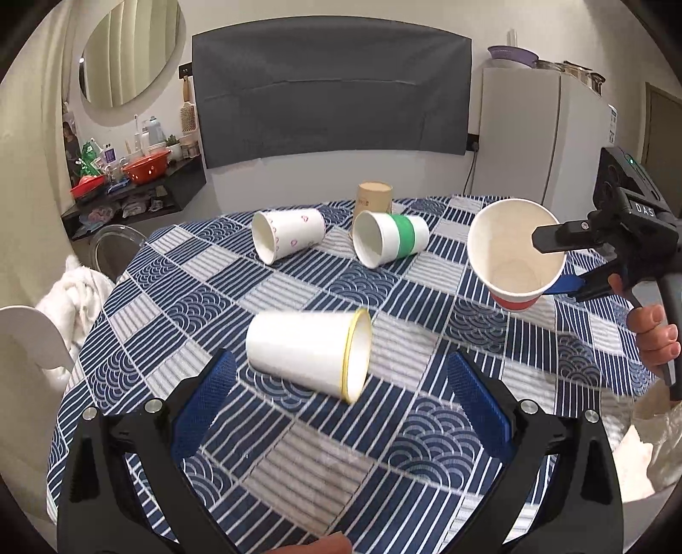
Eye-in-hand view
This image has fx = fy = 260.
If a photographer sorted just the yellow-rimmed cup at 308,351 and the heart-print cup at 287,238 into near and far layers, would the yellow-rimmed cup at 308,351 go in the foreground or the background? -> the foreground
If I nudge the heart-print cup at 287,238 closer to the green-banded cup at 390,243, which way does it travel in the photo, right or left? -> right
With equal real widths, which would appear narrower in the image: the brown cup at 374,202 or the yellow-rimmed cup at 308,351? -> the brown cup
